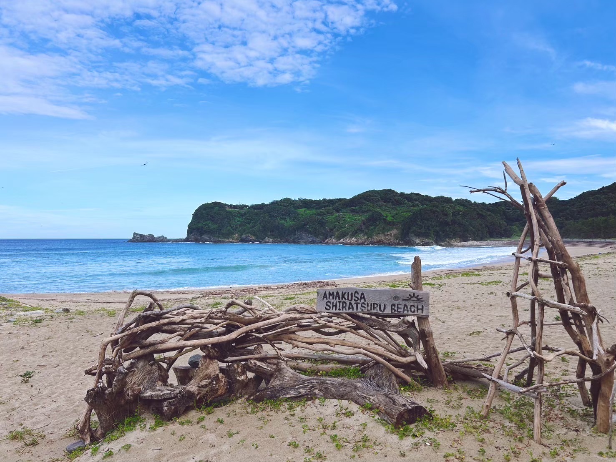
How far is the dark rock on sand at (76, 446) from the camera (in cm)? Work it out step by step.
Opposite edges: (65, 450), (84, 442)
Actual size ≈ 24.8 cm
Size in the image = sqrt((84 - 65)^2 + (450 - 442)^2) = 21 px
Focal length ≈ 380 px
Distance = focal length * actual size / size in the image = 380 * 24.8 / 21 = 448.8 cm
